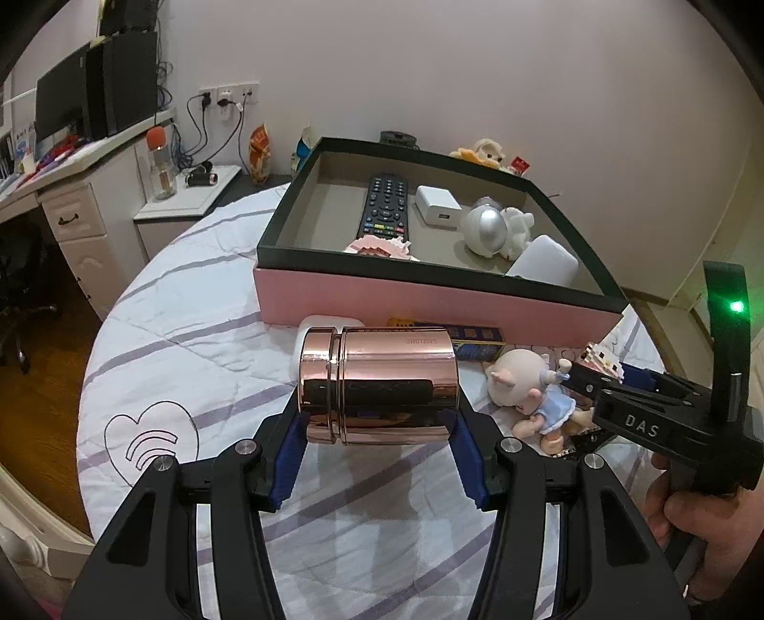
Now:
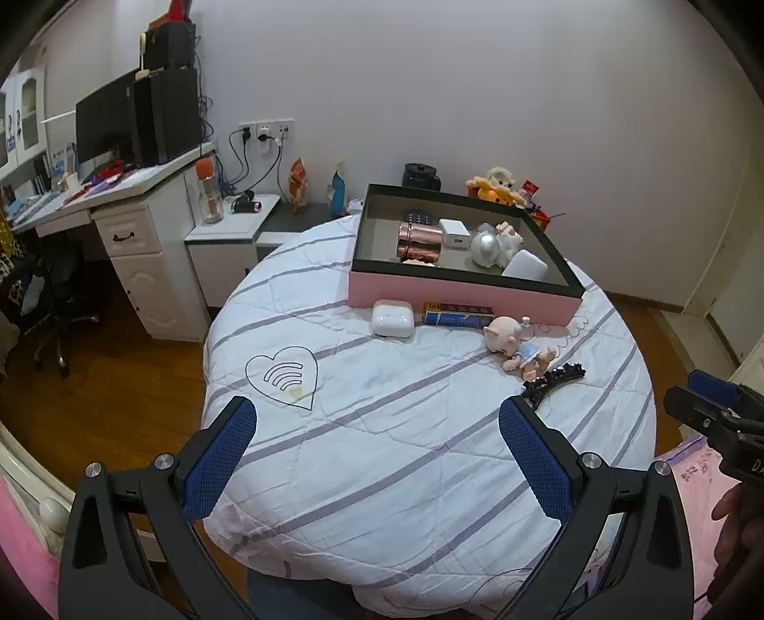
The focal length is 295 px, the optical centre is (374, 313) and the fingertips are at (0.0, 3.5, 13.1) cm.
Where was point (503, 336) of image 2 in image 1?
[521, 389]
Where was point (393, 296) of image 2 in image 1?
[332, 309]
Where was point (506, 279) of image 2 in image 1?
[520, 283]
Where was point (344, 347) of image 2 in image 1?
[244, 405]
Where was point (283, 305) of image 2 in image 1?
[166, 323]
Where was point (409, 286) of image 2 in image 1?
[361, 292]
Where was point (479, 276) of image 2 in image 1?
[478, 277]
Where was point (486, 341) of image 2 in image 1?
[490, 390]
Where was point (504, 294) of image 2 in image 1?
[516, 307]
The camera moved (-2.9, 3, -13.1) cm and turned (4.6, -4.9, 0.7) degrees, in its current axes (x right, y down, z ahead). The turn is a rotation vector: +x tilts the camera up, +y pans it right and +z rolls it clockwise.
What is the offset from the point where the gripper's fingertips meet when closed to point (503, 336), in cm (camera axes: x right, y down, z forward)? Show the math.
Same point in image 1: (521, 389)
Lens distortion: large, but it has little effect on this depth
Without the rotation = (521, 389) rotated by (-4.6, 4.9, -0.7) degrees = (559, 417)
Disparity in y = 417 − 336 = 81 px
Pixels from centre = 417 − 313 = 104 px
Depth = (focal length × move down − pixels from centre × move ahead) ÷ disparity = (295 × 3 − 104 × (-13.1)) ÷ 81 = (885 − (-1362.4)) ÷ 81 = 2247.4 ÷ 81 = 27.7 cm
Right of the camera ≈ 12.9 cm
Down from the camera ≈ 2.3 cm
Offset = (right, down, depth) − fingertips = (12.9, 2.3, 27.7) − (0.0, 3.5, 13.1) = (12.9, -1.2, 14.6) cm
If I closed now, would that point be between the fingertips? no
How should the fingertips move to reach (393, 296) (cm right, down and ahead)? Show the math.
Same point in image 1: (332, 309)
Lens distortion: small
Without the rotation = (332, 309) rotated by (-4.6, 4.9, -0.7) degrees = (358, 333)
Disparity in y = 333 − 296 = 37 px
Pixels from centre = 333 − 313 = 20 px
Depth = (focal length × move down − pixels from centre × move ahead) ÷ disparity = (295 × 3 − 20 × (-13.1)) ÷ 37 = (885 − (-262)) ÷ 37 = 1147 ÷ 37 = 31.0 cm
Right of the camera = (x − centre x) × depth ÷ focal length = (393 − 374) × 31.0 ÷ 295 = 2.0 cm
Down from the camera = (y − centre y) × depth ÷ focal length = (296 − 313) × 31.0 ÷ 295 = -1.8 cm
Offset = (right, down, depth) − fingertips = (2.0, -1.8, 31.0) − (0.0, 3.5, 13.1) = (2.0, -5.3, 17.9) cm
If I closed now, would that point be between the fingertips? no
